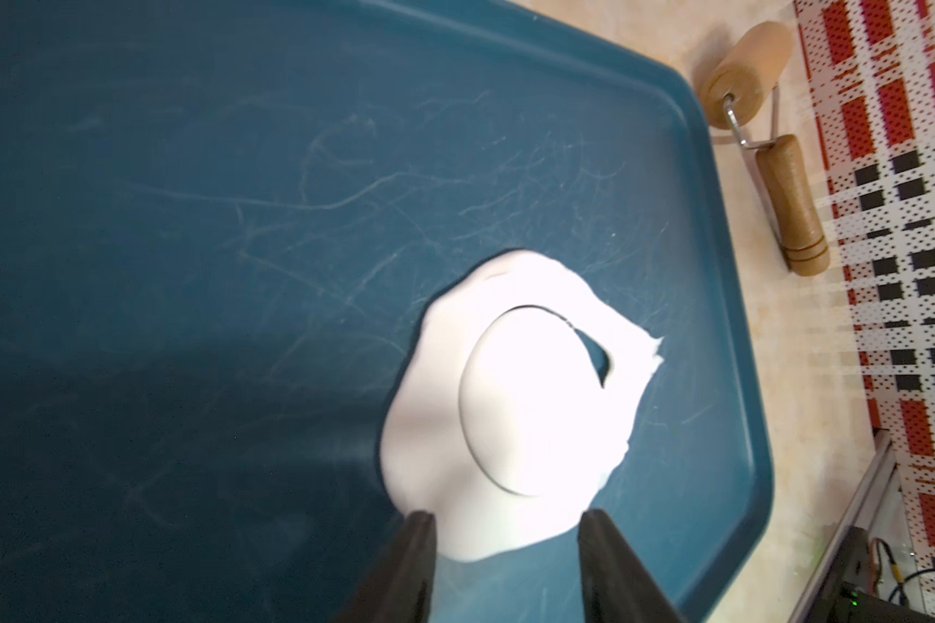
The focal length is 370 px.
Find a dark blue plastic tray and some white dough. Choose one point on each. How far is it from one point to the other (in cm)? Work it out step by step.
Dark blue plastic tray: at (248, 172), depth ≈ 9.3 cm
White dough: at (506, 431), depth ≈ 12.4 cm
Gap in the image plane ≈ 9.6 cm
Depth gap = 12.4 − 9.3 = 3.1 cm
Total distance = √(gap in the image plane² + depth gap²) = √(9.6² + 3.1²) = 10.1 cm
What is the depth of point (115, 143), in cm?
8.0
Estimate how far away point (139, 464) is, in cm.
7.6
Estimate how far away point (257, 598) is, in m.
0.085
